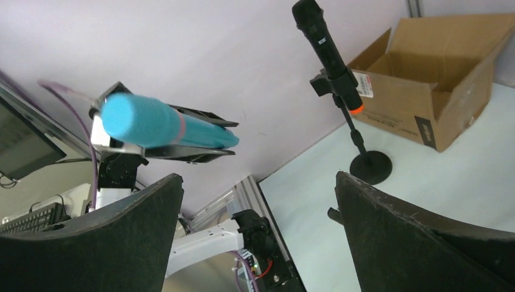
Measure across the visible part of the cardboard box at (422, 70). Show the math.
Actual span: about 33.2 cm
Edges: (400, 135), (442, 16)
Span in the image = sqrt((442 - 400)^2 + (135 - 16)^2) = 126 px
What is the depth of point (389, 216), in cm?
8.9
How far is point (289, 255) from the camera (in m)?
0.674
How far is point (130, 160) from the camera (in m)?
0.416
